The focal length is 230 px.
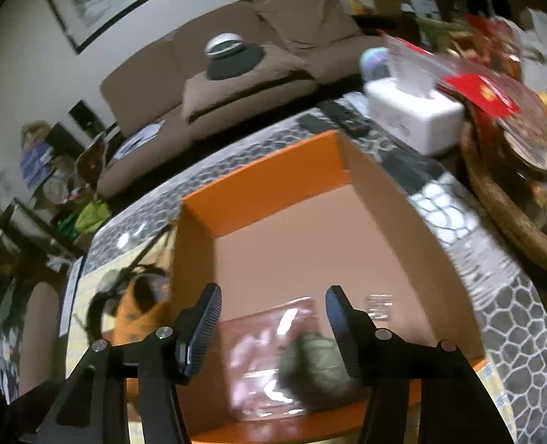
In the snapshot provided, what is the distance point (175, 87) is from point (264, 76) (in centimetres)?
76.3

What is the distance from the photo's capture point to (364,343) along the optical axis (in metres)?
0.069

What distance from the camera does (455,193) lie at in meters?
0.257

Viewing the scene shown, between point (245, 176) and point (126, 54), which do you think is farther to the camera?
point (126, 54)

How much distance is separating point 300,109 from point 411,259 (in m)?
0.914

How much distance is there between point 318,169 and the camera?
0.312m

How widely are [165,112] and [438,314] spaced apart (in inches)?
63.78

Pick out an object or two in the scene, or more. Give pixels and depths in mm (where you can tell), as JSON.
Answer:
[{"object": "brown sofa", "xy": [240, 70], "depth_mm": 796}, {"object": "small clear cube", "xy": [379, 307]}, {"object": "wicker basket", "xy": [506, 218]}, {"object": "white tissue box", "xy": [415, 112], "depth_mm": 268}, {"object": "round green-grey medallion", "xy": [314, 359], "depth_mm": 192}, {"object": "glossy brown packet", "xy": [263, 354], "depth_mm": 227}]

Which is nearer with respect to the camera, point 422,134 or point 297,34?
point 422,134

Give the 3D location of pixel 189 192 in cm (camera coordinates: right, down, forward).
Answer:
(-18.9, -6.6, 49.8)

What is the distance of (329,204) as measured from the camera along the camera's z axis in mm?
325

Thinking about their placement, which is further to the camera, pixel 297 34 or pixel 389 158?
pixel 297 34

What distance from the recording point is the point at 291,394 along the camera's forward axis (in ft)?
0.612

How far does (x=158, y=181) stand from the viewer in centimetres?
102.1

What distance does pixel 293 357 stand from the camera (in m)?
0.200

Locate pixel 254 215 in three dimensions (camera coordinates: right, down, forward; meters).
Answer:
(-0.029, -0.010, 0.347)

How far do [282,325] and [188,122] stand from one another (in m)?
0.945

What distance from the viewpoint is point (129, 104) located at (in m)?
1.197
